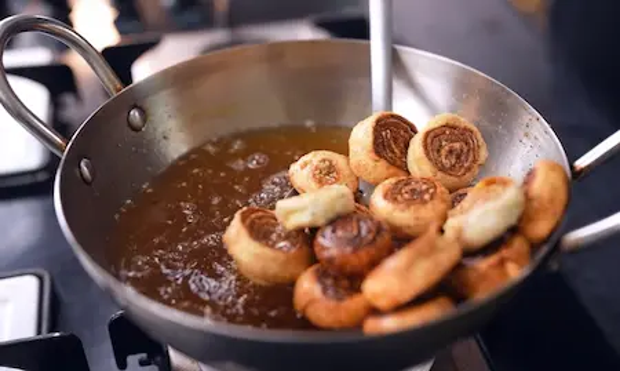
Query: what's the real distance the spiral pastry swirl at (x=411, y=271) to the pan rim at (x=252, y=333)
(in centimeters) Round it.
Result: Approx. 9 centimeters.
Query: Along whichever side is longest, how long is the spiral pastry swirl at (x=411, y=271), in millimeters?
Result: Approx. 55 millimeters.
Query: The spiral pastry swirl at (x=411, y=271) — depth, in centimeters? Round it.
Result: Approx. 58 centimeters.
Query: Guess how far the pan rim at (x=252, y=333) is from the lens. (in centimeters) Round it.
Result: Approx. 55 centimeters.
